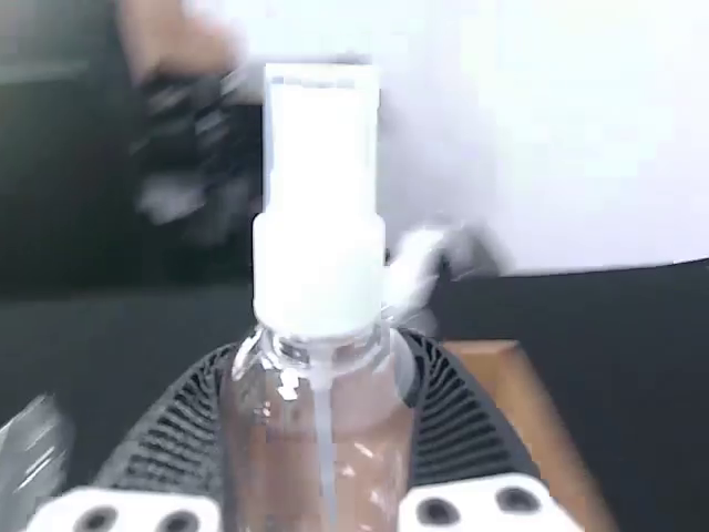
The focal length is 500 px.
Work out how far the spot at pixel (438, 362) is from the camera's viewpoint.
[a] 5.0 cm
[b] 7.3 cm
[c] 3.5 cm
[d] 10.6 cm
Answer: d
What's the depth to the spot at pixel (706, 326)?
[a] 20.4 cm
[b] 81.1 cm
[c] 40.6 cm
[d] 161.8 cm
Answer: c
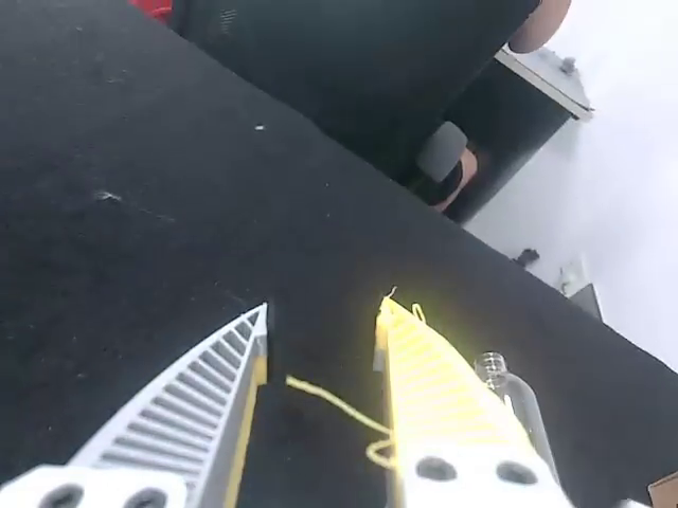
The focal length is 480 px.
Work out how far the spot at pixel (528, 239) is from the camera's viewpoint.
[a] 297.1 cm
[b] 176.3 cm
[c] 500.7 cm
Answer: b
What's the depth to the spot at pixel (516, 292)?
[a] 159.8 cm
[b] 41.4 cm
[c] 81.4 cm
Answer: b
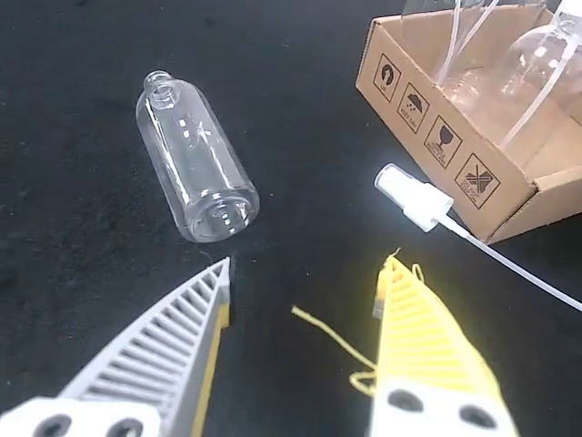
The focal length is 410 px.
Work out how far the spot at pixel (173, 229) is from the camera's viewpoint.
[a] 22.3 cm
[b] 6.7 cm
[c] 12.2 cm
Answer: a
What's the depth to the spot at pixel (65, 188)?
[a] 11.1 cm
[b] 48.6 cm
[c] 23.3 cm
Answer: c
